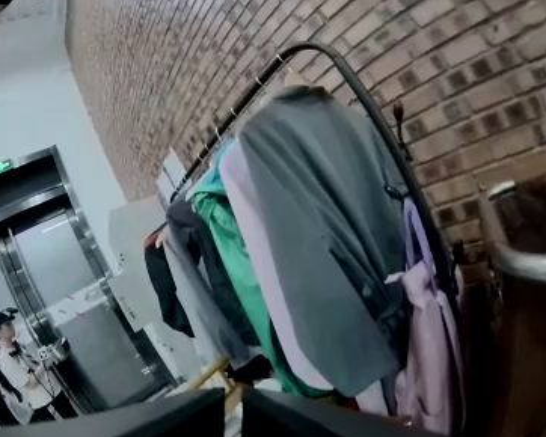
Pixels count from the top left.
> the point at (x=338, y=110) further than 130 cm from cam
no
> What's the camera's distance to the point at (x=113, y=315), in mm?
approx. 1963 mm
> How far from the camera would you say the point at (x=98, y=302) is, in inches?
approx. 75.8 in
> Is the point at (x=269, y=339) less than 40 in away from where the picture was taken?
yes
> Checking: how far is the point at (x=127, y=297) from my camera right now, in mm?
approx. 1329 mm
